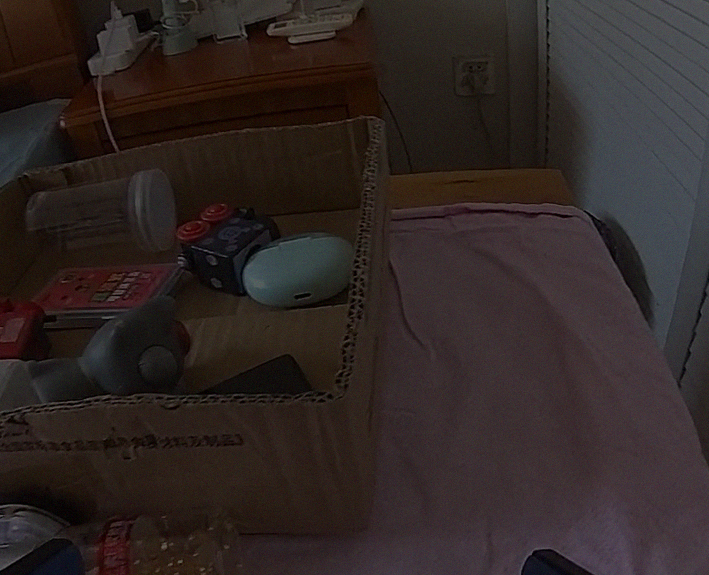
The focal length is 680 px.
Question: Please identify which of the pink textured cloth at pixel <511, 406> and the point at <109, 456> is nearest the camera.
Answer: point at <109, 456>

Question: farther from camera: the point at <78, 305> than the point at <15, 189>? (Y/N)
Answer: N

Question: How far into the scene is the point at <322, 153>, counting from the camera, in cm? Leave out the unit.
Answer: 41.9

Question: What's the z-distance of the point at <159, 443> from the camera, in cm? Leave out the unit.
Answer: 21.9

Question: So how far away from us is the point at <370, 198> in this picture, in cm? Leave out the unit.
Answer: 31.2

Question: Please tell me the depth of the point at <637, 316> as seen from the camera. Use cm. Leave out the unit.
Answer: 34.6

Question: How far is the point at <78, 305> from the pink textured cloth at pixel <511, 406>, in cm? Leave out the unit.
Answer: 23.4

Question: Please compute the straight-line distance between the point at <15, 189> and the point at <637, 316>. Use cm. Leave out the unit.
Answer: 39.9

